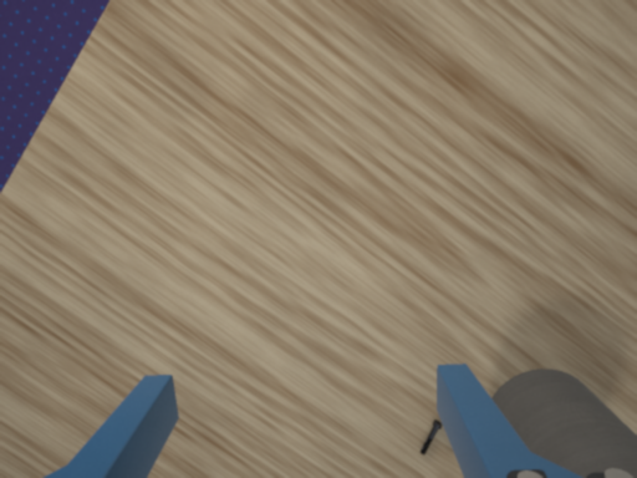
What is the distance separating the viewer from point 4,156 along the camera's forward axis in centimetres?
105.9

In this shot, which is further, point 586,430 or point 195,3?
point 195,3

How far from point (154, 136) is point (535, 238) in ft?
0.769

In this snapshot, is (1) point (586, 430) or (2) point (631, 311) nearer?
(1) point (586, 430)

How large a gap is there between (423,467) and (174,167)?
0.256 metres

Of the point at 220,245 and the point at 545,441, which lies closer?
the point at 545,441

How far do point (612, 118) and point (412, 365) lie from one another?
0.606 feet

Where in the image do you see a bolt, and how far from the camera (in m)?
[431,436], 0.275 m

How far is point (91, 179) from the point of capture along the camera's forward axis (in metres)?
0.257

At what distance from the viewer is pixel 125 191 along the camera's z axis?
0.843ft

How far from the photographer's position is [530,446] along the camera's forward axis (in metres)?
0.222

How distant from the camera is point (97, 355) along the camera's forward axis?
0.281 meters

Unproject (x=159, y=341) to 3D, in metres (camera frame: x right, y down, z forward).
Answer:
(-0.105, 0.068, 0.277)

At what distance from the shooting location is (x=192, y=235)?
0.260 m

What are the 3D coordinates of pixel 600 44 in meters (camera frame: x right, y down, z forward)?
(0.152, -0.105, 0.226)

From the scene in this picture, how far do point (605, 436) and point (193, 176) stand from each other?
257mm

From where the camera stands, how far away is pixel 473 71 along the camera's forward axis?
0.763 feet

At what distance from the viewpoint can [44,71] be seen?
1010mm
